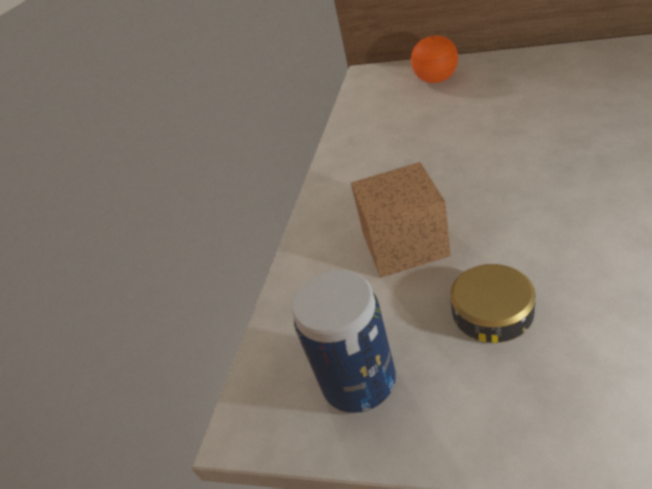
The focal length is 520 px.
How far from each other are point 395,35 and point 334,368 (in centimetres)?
79.9

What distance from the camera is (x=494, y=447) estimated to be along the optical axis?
443 mm

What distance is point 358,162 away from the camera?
0.811 metres

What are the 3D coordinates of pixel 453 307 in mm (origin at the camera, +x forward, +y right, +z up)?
(525, 130, -64)

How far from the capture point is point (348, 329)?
0.418m

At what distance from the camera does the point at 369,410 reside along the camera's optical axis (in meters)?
0.492

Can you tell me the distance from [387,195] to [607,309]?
26.1 centimetres

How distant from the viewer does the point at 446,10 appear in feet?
3.218

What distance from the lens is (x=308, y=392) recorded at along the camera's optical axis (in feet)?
1.736

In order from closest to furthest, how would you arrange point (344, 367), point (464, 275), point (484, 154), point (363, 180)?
point (344, 367) → point (464, 275) → point (363, 180) → point (484, 154)

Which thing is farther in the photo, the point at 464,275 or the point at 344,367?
the point at 464,275

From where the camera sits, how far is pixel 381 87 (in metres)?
0.979

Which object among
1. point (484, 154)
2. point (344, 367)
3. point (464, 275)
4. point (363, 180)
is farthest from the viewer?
point (484, 154)

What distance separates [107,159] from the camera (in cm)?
254.6

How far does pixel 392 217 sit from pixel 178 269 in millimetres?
1389

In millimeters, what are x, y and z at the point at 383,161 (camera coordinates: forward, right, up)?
(798, 89, 127)

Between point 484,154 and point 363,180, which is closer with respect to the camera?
point 363,180

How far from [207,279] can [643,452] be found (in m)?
1.492

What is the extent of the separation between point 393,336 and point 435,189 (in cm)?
17.0

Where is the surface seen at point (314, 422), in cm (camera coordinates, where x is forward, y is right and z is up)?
(50.3, -1.1, -17.0)

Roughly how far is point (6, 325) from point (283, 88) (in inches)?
64.12

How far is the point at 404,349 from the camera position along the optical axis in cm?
53.8
